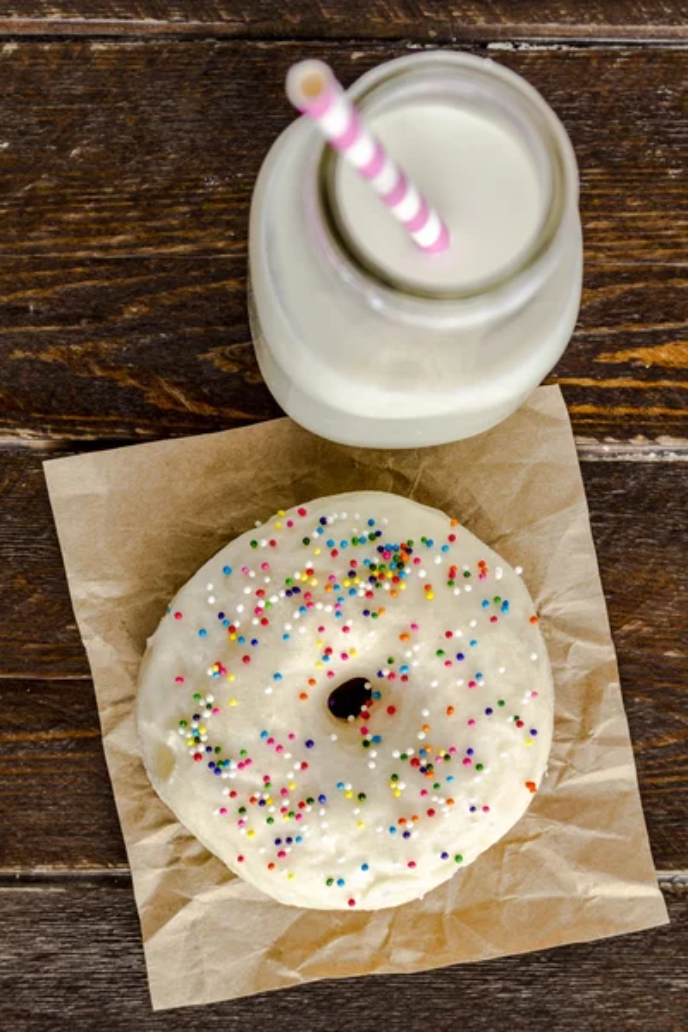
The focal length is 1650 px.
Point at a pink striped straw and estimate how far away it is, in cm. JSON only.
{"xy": [363, 152], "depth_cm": 28.1}
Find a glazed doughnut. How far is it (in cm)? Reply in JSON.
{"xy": [348, 702], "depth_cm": 43.4}
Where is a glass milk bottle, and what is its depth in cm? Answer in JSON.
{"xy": [398, 296], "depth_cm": 30.4}
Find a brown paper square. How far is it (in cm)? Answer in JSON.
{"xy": [520, 872], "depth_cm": 42.7}
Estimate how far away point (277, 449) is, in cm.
42.3
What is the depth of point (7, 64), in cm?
42.1
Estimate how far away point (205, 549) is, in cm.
42.4
